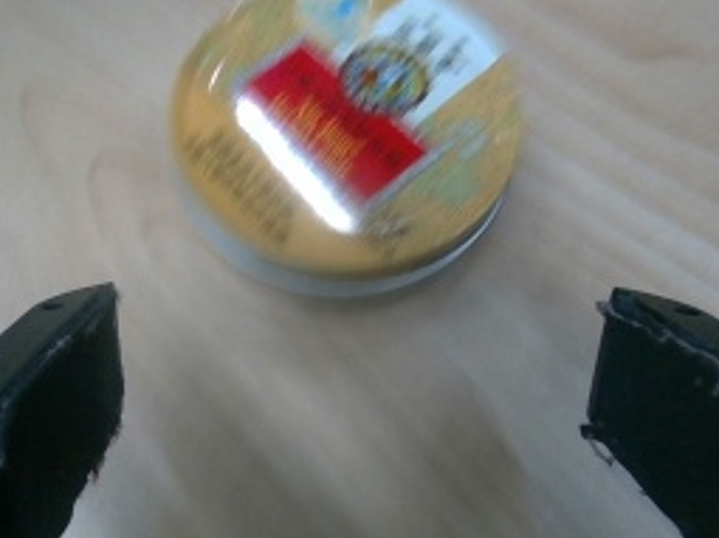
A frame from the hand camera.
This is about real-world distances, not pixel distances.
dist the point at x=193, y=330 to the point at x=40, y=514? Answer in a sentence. From the point at x=193, y=330 to the point at x=40, y=514 it is 6.0 centimeters.
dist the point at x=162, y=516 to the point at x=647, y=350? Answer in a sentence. From the point at x=162, y=516 to the point at x=647, y=350 it is 8.7 centimeters.
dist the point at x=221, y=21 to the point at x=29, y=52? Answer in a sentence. From the point at x=221, y=21 to the point at x=29, y=52 it is 6.2 centimeters.
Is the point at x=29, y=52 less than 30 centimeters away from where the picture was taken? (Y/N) Y.
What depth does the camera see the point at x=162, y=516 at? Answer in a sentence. The camera is separated from the point at x=162, y=516 by 11.0 centimeters.
